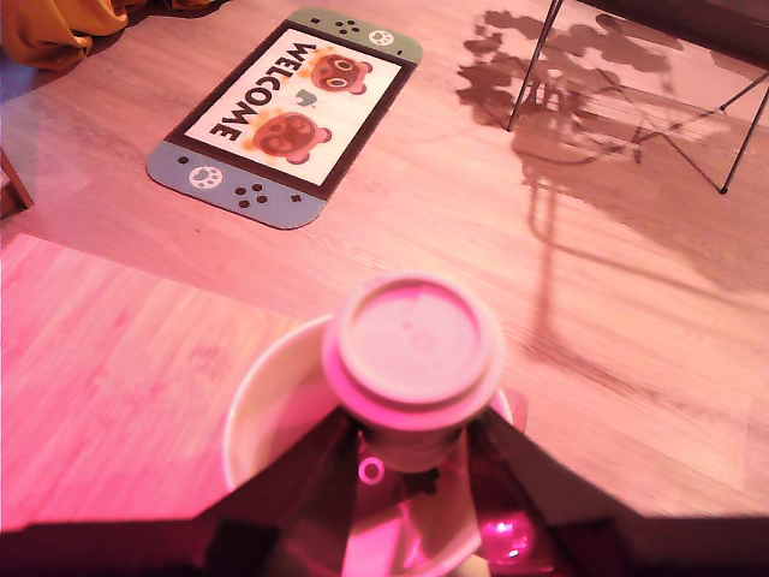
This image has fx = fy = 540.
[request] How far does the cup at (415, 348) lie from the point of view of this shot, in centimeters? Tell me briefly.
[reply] The cup at (415, 348) appears at a camera distance of 9.9 cm.
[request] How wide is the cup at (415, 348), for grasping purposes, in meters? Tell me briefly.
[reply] Side to side, the width of the cup at (415, 348) is about 0.032 m.
